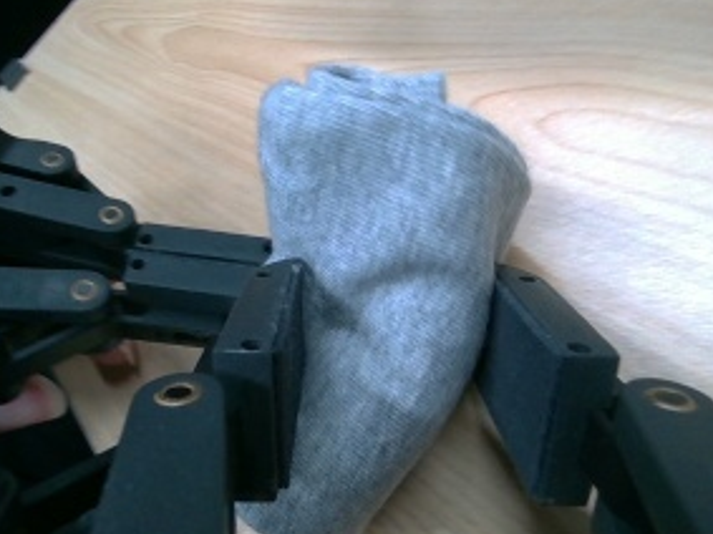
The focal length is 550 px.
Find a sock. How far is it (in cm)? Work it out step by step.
Pixel: (379, 202)
Endpoints: (381, 504), (395, 76)
Span in pixels = √((395 − 381)² + (504 − 76)²) = 428 px
True span ≈ 6.7 cm
Distance = focal length × true span ÷ span in pixels = 550 × 6.7 ÷ 428 = 8.6 cm
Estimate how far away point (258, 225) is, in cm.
16.8
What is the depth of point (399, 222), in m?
0.084
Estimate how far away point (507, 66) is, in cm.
14.6
